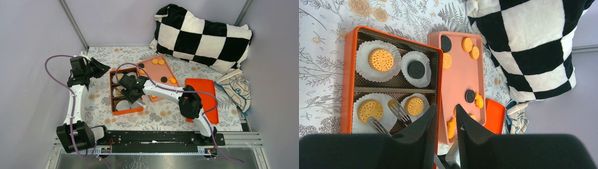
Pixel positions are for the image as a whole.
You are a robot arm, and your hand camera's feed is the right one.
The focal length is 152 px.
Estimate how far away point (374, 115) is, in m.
0.307
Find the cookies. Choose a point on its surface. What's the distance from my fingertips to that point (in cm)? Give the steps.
Where the fingertips would meet: pixel (447, 105), depth ≈ 14.9 cm
Cookies: pixel (381, 59), depth ≈ 31.1 cm
Ahead = object depth - fingertip depth = 31.1 - 14.9 = 16.2 cm
Right of the fingertips ≈ -13.8 cm
Down from the fingertips ≈ -7.3 cm
Distance = sqrt(ahead^2 + right^2 + down^2) = sqrt(16.2^2 + (-13.8)^2 + (-7.3)^2) = 22.5 cm
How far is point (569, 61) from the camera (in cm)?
61.8
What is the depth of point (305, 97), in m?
0.242
